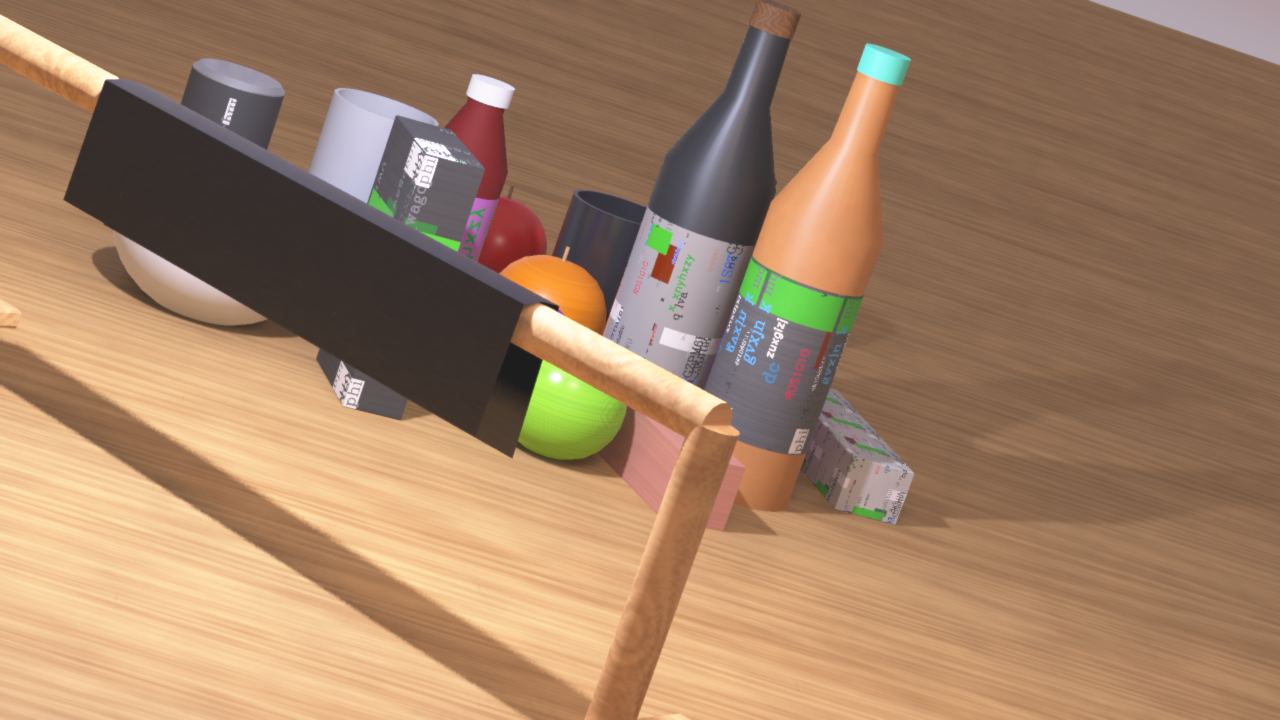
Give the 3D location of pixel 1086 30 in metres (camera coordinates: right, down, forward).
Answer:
(0.819, -0.605, 6.125)

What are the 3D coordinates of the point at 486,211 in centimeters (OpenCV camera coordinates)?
(-10.3, -9.9, 223.7)

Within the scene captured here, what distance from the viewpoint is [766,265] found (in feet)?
6.93

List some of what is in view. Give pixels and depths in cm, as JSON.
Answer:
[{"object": "bottle", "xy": [706, 214], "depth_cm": 213.8}]

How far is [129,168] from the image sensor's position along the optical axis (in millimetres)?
1779

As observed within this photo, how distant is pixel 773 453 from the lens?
212.8 centimetres

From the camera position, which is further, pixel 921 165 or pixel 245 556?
pixel 921 165

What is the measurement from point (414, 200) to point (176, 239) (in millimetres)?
282

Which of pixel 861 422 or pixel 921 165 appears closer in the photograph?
pixel 861 422

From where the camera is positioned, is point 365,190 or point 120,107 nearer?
point 120,107

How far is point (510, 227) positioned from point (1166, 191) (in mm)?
2061

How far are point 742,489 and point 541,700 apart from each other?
0.50m

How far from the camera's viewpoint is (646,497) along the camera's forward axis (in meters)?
2.07

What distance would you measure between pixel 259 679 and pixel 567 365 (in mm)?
210

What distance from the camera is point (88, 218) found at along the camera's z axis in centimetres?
228.1

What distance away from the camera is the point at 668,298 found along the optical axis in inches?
84.70

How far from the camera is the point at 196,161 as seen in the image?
5.744 feet

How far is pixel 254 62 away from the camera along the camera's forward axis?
9.976 ft
